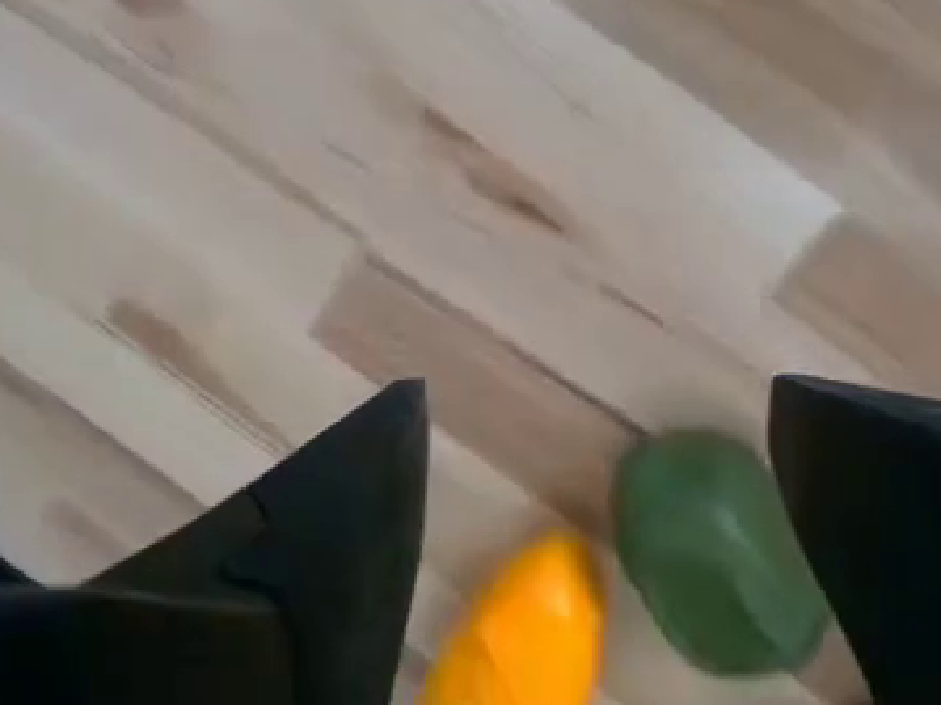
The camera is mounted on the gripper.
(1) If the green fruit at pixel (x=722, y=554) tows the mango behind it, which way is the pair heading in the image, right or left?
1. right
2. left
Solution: 1
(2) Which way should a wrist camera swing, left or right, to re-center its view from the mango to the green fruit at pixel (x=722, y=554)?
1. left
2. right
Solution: 2
